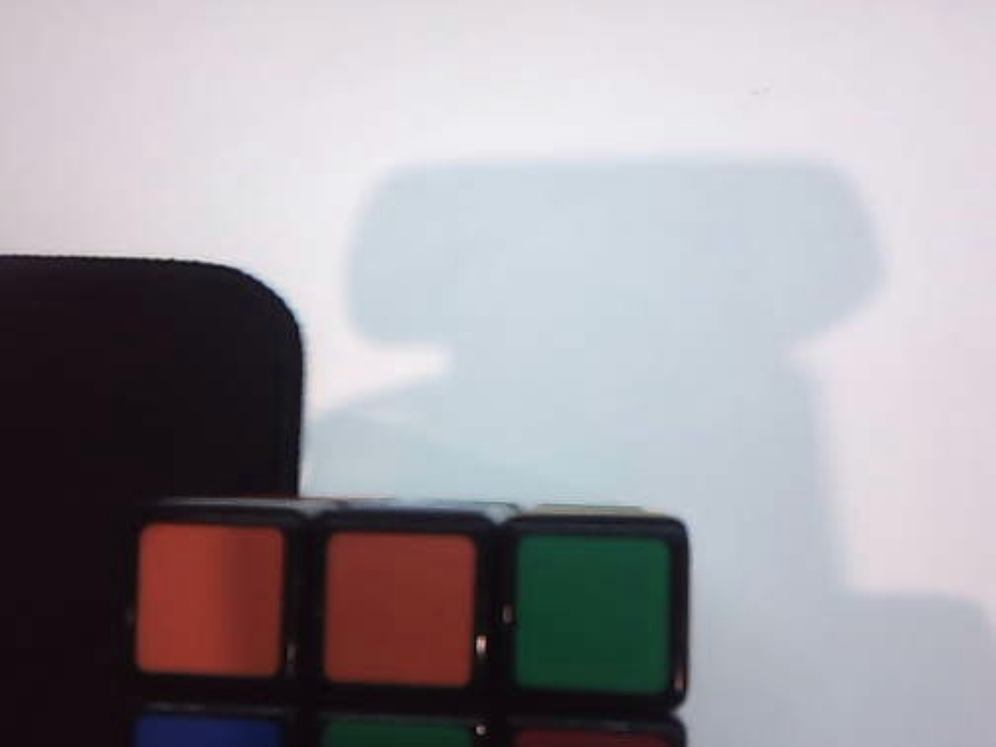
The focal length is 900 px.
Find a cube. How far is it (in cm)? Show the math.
Position in the image: (406, 712)
Edge pixels: (133, 723), (680, 723)
Size in pixels = 680 - 133 = 547 px
True size ~ 5.5 cm
Depth = focal length * true size / size in pixels = 900 * 5.5 / 547 = 9.0 cm
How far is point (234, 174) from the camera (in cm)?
15.1
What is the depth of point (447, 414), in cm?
14.9
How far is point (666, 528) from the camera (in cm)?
9.0
